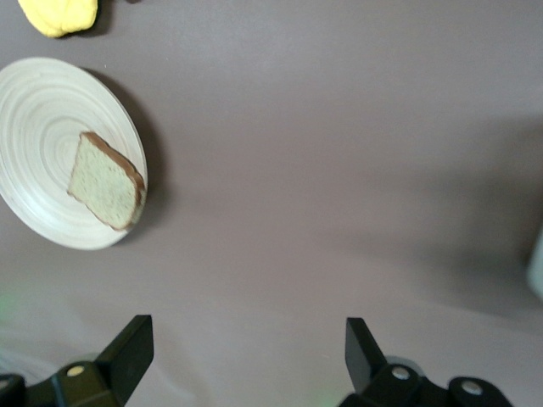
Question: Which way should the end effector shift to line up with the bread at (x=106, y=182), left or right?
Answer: left

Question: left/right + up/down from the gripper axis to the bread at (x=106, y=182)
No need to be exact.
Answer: left by 0.24 meters, up by 0.05 meters

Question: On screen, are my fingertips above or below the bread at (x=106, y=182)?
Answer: below

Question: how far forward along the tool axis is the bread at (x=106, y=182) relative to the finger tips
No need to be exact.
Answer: about 0.35 meters

